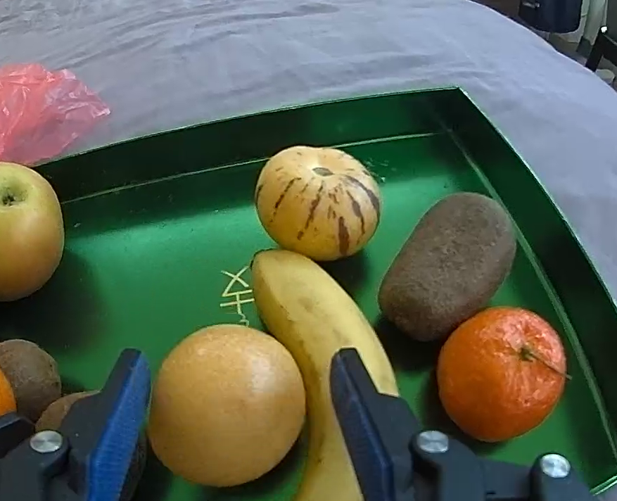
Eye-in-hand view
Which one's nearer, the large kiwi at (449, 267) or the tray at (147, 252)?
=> the large kiwi
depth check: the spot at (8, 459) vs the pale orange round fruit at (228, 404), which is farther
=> the pale orange round fruit at (228, 404)
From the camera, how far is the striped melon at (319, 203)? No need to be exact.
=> 6 inches
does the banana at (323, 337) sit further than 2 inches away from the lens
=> yes
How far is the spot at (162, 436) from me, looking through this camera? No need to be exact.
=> 4 inches
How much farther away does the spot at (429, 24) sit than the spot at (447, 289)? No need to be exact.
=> 9 inches
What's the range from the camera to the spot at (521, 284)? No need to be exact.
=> 7 inches
